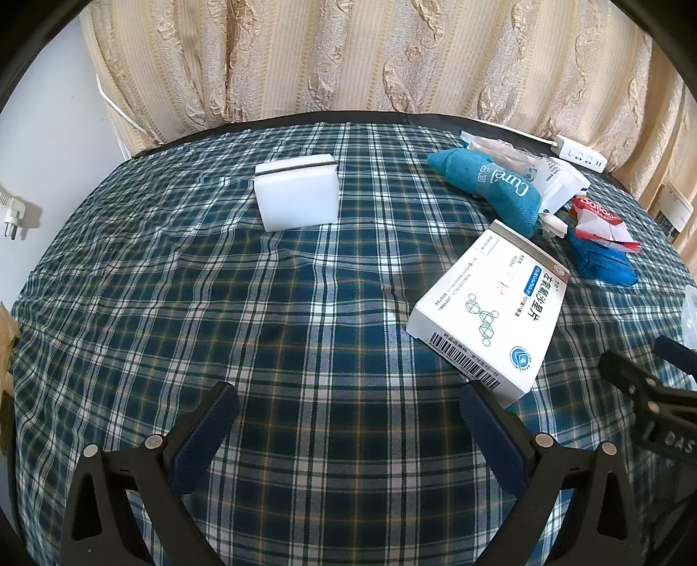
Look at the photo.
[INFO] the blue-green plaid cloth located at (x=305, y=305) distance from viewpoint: 5.7 inches
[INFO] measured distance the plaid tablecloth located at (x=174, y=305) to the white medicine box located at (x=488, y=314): 7.0 inches
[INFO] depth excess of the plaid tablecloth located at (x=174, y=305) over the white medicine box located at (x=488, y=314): 1.2 inches
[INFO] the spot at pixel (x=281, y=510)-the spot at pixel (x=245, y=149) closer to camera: The spot at pixel (x=281, y=510)
